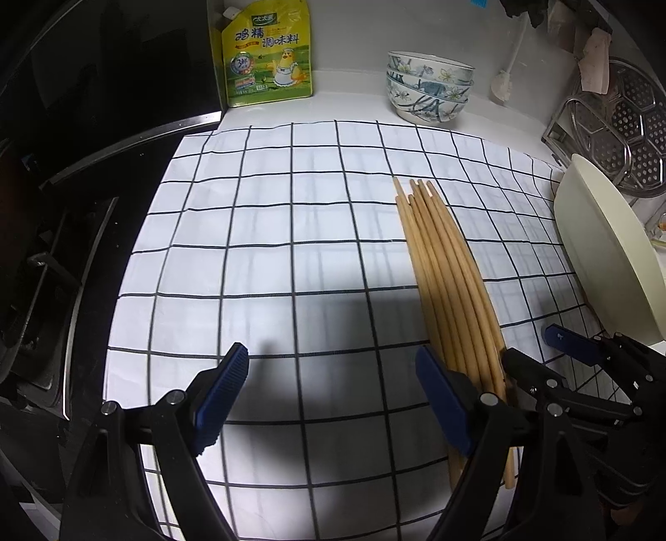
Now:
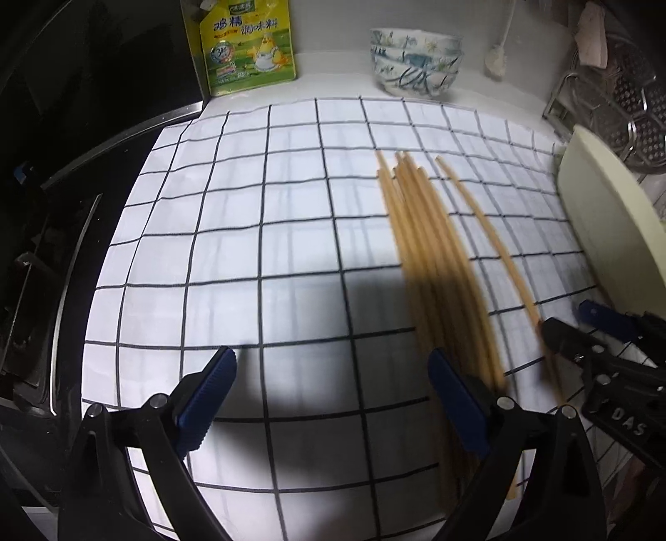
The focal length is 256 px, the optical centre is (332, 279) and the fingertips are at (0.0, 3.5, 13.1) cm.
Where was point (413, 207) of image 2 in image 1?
[427, 232]
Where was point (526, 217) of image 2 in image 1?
[524, 241]
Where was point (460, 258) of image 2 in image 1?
[467, 280]
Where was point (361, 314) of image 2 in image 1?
[383, 329]
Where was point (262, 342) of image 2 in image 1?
[298, 352]
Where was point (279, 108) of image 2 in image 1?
[300, 127]
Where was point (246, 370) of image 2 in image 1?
[282, 376]
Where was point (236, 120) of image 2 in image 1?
[259, 136]
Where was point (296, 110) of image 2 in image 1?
[318, 131]
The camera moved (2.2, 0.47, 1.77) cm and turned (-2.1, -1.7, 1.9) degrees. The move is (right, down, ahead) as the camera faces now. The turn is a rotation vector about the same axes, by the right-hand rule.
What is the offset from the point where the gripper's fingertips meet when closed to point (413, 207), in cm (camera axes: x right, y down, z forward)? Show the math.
In image 1: (427, 232)
Lens distortion: small
Without the rotation = (427, 232) rotated by (2.1, 1.7, -1.9) degrees = (435, 218)
Parallax in x = 435 - 413 = 22 px
Pixels from centre = 435 - 332 = 103 px
Depth = (focal length * move right - pixels from centre * move ahead) / parallax = (256 * 2.2 - 103 * 1.77) / 22 = (563.2 - 182.31) / 22 = 380.89 / 22 = 17.3 cm
Right of the camera ≈ 5.8 cm
Down from the camera ≈ -5.2 cm
From the fingertips = (right, down, depth) - fingertips = (5.8, -5.2, 17.3) - (0.0, 3.5, 13.1) = (5.8, -8.7, 4.2) cm
If I closed now, would that point be between the fingertips? no
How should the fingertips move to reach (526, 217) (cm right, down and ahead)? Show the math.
In image 1: (524, 241)
Lens distortion: too large to triangulate
Depth ≈ 17.7 cm
Right of the camera ≈ 17.6 cm
Down from the camera ≈ -5.6 cm
From the fingertips = (right, down, depth) - fingertips = (17.6, -5.6, 17.7) - (0.0, 3.5, 13.1) = (17.6, -9.1, 4.6) cm
If I closed now, would that point be between the fingertips? no
